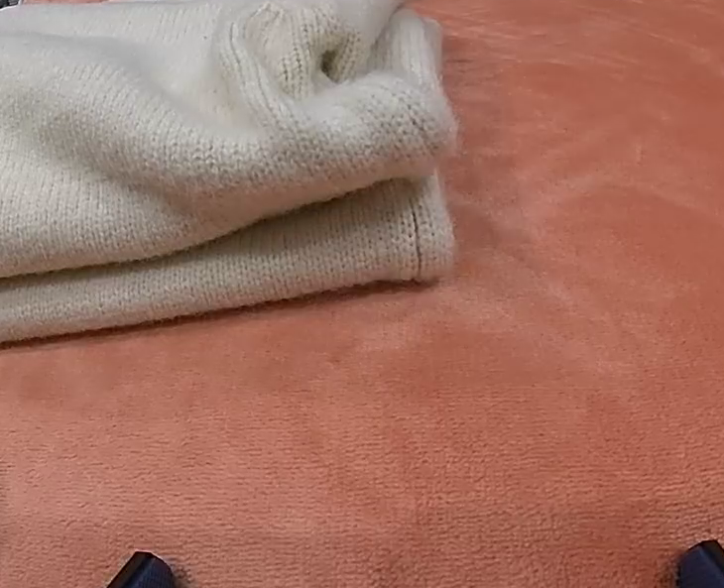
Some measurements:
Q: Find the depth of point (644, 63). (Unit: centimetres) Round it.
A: 30 centimetres
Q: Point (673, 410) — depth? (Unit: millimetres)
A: 121 millimetres
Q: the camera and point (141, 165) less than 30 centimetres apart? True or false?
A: True
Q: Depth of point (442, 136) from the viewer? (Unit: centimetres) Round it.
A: 13 centimetres
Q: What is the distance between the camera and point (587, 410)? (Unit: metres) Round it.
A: 0.12 metres
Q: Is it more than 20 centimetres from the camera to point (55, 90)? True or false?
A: False
